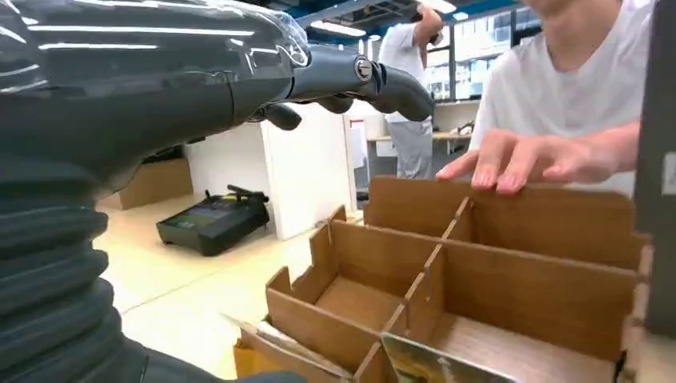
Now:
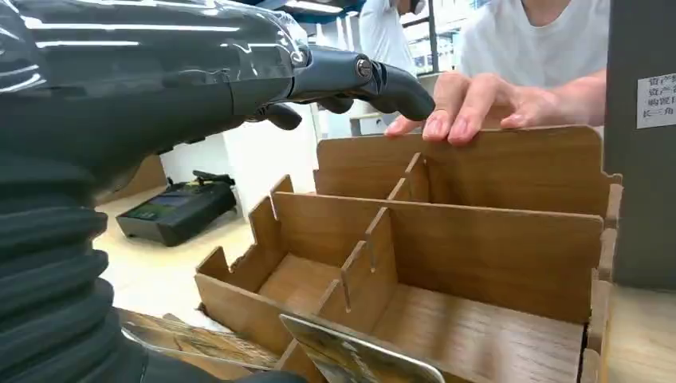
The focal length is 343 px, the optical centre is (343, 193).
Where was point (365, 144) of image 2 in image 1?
[415, 184]
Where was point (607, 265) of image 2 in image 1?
[639, 314]
